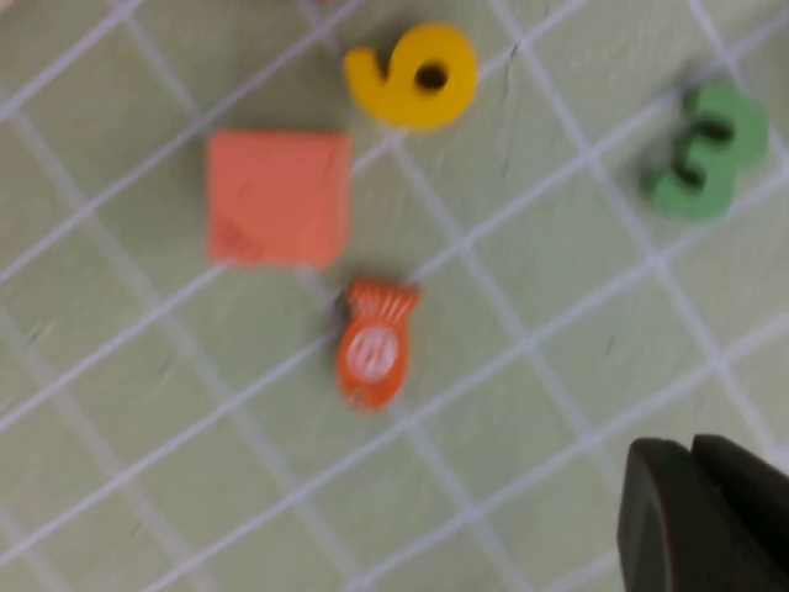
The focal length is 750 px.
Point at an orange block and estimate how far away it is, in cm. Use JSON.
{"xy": [277, 184], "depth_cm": 21.1}
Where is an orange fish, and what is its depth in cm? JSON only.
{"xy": [374, 345], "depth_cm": 24.2}
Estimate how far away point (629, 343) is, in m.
0.252
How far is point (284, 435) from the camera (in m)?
0.264
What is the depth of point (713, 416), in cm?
25.5
